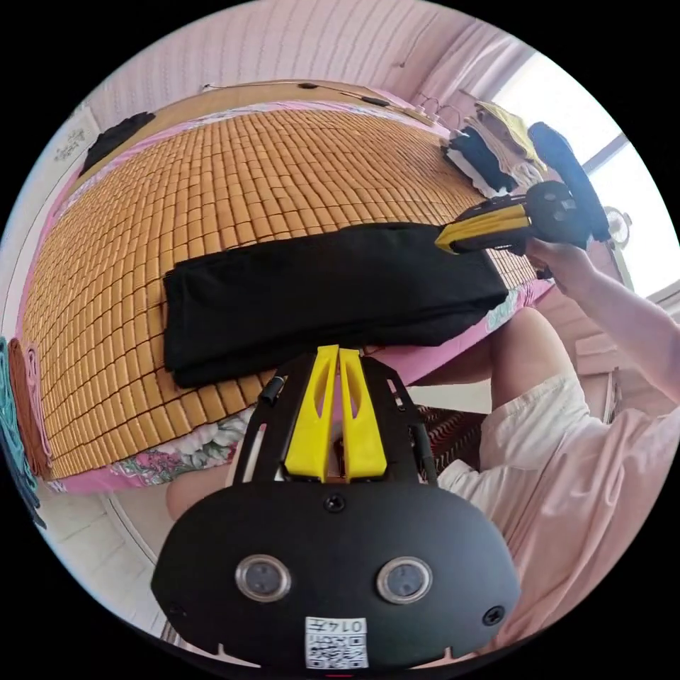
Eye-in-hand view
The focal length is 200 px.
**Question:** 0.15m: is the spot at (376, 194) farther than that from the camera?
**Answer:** yes

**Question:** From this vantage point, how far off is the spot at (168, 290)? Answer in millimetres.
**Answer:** 201mm

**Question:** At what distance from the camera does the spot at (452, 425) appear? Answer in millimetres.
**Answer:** 508mm

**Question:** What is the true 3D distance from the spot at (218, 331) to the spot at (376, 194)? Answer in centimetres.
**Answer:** 41.7cm

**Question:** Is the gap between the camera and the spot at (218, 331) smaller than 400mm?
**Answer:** yes

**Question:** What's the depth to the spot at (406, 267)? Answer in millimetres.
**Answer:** 284mm

